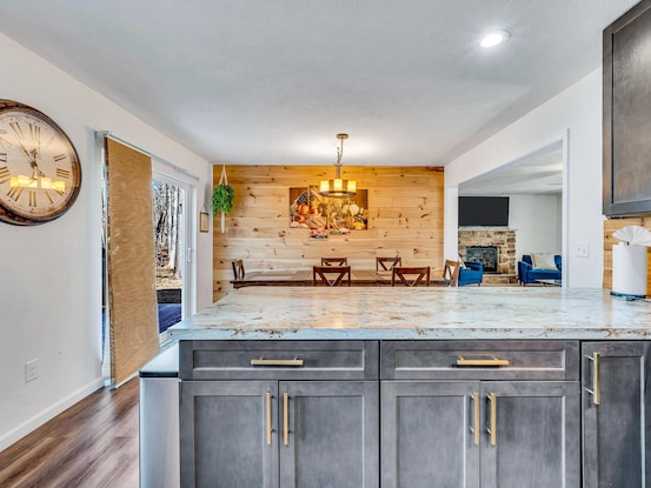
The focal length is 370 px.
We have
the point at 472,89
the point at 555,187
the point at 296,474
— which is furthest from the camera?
the point at 555,187

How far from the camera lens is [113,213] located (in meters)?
3.02

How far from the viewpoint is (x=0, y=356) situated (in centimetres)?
210

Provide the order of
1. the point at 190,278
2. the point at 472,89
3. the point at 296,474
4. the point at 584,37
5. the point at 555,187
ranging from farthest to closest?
the point at 555,187 → the point at 190,278 → the point at 472,89 → the point at 584,37 → the point at 296,474

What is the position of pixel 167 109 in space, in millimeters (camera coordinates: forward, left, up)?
(3268, 1396, 1191)

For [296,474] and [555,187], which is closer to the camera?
[296,474]

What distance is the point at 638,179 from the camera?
167cm

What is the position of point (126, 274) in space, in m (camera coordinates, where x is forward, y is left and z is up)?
(3.17, 1.70, -0.26)

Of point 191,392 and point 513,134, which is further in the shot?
point 513,134

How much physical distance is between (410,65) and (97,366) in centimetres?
324

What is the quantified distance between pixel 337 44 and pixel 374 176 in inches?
147

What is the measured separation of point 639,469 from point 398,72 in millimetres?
2382

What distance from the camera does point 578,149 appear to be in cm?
253

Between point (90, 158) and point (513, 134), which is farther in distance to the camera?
point (513, 134)

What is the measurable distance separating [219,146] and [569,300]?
4.05m

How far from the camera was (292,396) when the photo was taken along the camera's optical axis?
1.28m

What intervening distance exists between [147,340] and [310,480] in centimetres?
271

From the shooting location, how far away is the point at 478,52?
7.22ft

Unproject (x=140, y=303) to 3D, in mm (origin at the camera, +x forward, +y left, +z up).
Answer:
(3372, 1681, -547)

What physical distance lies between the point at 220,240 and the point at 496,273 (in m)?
6.73

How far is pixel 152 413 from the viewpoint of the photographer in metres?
1.33

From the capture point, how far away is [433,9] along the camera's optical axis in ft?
5.89

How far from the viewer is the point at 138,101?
308 cm
